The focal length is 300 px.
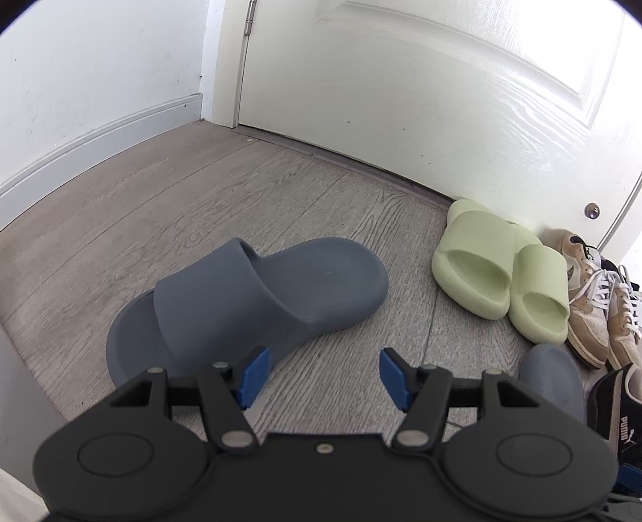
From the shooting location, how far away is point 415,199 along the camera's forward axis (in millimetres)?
494

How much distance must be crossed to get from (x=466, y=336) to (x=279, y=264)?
0.212m

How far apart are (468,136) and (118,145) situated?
624mm

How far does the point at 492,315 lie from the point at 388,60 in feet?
1.368

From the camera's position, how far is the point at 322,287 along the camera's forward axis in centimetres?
26.0

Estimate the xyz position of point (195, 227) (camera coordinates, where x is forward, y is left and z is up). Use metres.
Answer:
(0.329, 0.158, 0.061)

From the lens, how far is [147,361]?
0.173 m

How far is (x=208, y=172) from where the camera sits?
42.3cm

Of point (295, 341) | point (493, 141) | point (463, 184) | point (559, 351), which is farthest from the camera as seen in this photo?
point (463, 184)

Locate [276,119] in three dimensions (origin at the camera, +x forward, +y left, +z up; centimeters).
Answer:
(52.9, 10.1, 31.6)

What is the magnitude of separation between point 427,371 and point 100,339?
10.29 inches

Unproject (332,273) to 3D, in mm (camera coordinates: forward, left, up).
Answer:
(275, -5, 4)

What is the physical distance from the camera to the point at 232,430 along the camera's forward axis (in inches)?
2.39

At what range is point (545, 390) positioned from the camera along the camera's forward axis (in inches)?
8.94

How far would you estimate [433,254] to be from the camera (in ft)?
1.174

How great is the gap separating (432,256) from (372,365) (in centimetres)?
17.5

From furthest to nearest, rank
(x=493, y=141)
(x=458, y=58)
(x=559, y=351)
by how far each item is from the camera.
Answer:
1. (x=493, y=141)
2. (x=458, y=58)
3. (x=559, y=351)

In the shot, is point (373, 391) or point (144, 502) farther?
point (373, 391)

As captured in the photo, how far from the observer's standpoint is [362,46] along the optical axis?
1.260 ft

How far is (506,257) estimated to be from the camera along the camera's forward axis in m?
0.319

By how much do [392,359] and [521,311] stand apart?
0.931 feet

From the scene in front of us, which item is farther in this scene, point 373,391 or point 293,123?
point 293,123
